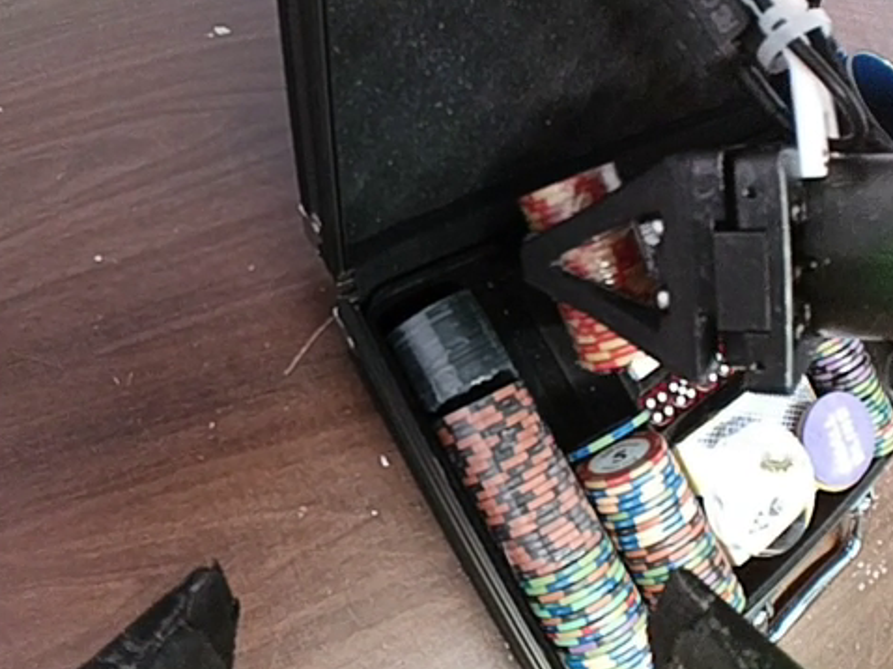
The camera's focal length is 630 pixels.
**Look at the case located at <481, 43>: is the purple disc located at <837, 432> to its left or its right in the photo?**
right

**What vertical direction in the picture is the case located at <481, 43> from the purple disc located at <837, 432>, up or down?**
up

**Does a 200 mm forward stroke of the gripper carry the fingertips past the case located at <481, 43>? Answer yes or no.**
yes

